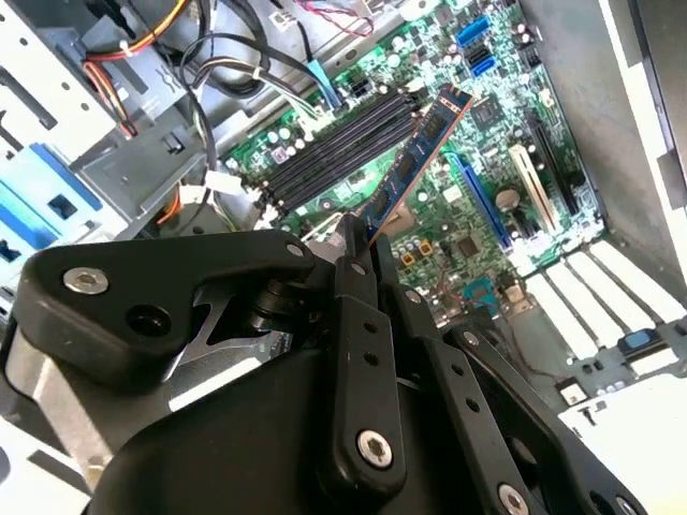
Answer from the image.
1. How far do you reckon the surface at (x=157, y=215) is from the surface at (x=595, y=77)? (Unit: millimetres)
approximately 311 mm
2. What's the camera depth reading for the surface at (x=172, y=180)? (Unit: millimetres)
approximately 263 mm
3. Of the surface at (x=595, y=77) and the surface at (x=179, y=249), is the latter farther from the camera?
nope
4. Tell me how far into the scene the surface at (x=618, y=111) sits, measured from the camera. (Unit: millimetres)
approximately 252 mm
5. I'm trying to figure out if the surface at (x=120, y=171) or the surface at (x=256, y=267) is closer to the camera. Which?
the surface at (x=256, y=267)
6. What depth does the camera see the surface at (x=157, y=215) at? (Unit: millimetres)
approximately 322 mm
